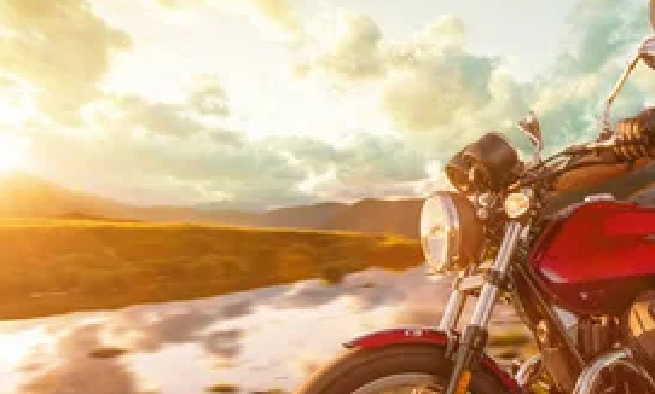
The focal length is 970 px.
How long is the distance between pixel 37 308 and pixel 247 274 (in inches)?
134

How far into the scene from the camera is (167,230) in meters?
22.9

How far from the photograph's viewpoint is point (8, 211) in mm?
54559

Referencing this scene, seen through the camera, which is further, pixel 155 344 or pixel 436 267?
pixel 155 344

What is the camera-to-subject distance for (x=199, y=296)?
14570 millimetres

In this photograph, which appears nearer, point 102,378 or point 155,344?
point 102,378

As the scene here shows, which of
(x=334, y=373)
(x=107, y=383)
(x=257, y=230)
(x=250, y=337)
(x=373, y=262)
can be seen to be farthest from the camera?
(x=257, y=230)

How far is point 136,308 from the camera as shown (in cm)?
1370

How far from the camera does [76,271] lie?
57.1 feet

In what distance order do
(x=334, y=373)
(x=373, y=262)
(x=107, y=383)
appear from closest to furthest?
(x=334, y=373) < (x=107, y=383) < (x=373, y=262)

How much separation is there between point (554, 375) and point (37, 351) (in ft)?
27.6

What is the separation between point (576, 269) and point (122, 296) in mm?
12491

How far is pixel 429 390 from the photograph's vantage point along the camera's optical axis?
314 centimetres

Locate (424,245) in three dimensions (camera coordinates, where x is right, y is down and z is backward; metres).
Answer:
(0.33, 0.16, -3.25)

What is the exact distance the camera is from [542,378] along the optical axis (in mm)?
3495

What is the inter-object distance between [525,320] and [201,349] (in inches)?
261

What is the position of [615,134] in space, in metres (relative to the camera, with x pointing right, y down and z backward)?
(0.95, -0.21, -3.17)

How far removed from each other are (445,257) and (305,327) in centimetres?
760

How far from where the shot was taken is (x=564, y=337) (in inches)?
131

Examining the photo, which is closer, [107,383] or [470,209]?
[470,209]

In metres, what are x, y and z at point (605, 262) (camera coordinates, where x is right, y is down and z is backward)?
(0.97, 0.23, -3.31)

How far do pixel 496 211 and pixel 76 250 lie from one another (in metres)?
18.6

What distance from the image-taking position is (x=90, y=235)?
2348 centimetres
